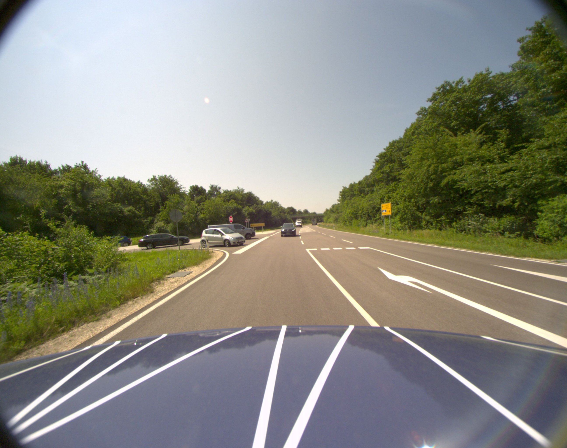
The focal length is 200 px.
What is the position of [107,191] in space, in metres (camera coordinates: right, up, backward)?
(-31.90, 6.33, -35.86)

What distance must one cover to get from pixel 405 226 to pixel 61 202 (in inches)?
1975

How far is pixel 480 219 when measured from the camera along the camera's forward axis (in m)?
16.9

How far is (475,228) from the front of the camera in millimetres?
15221

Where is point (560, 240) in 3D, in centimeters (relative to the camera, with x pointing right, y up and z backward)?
(1369, -70, -987)

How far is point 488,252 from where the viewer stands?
9615mm

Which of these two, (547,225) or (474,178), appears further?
(474,178)

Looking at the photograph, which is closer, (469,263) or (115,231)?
(469,263)

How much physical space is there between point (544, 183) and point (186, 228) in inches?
1702

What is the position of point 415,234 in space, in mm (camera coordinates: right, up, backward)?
(11608, -729, -17588)

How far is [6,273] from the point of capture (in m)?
6.44

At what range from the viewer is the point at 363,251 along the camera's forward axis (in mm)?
10944

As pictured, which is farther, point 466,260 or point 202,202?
point 202,202

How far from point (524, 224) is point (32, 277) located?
2387 cm

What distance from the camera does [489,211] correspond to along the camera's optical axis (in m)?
14.6

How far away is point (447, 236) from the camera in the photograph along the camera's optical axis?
1394 cm

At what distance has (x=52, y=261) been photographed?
673 cm

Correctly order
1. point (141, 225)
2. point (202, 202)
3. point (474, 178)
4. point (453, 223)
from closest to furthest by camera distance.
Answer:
point (474, 178)
point (453, 223)
point (141, 225)
point (202, 202)

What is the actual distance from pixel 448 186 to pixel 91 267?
25.0 m

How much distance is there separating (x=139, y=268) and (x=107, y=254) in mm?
1607

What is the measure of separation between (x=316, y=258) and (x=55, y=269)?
30.9 ft

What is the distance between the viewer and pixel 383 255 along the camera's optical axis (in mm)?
9549

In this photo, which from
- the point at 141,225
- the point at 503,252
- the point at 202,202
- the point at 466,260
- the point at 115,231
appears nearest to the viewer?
the point at 466,260
